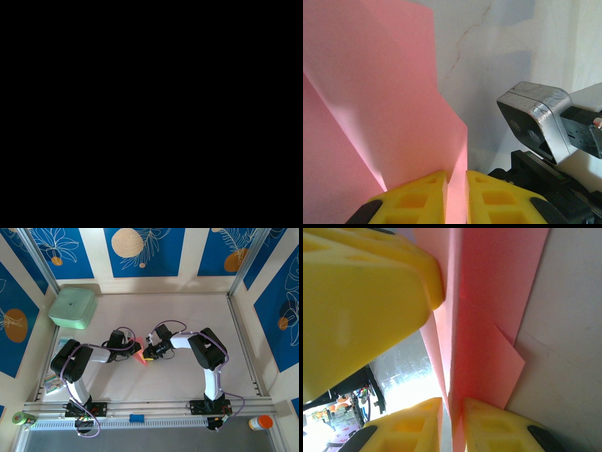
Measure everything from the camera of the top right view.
Lining my fingers up with the paper near (373, 93) takes a sideways move of 3.7 cm left.
To be aimed dead at the paper near (373, 93), I should move in my camera view up.
The paper near (373, 93) sits 8.1 cm from the camera.
